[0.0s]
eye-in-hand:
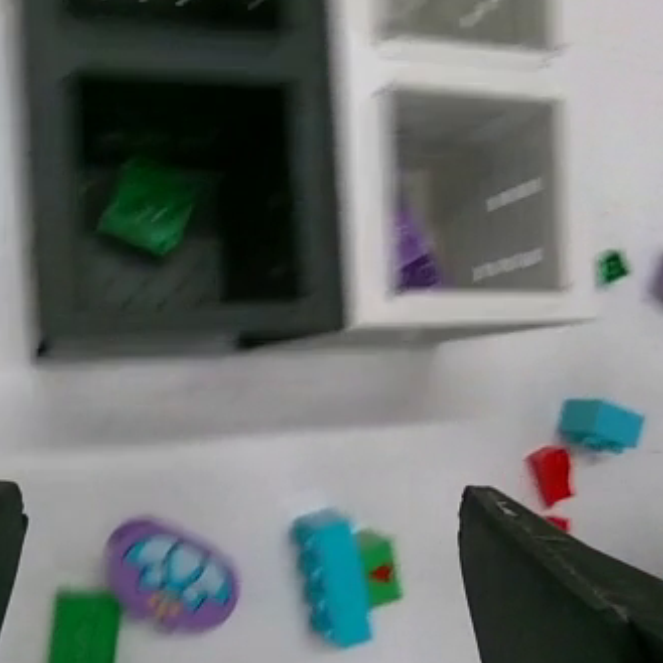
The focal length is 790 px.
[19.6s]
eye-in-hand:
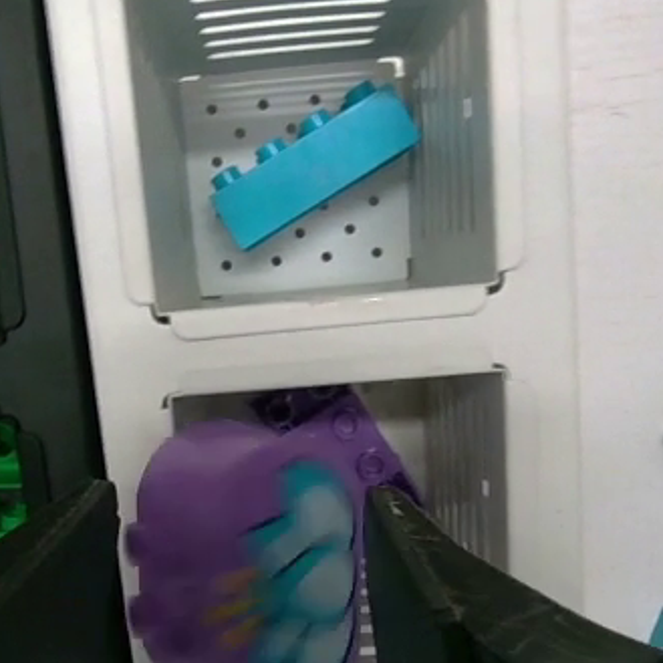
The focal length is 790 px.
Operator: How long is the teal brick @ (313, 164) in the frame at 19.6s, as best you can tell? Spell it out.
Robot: Sixty-four millimetres.
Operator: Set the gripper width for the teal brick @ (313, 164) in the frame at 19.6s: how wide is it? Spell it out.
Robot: Twenty-one millimetres.
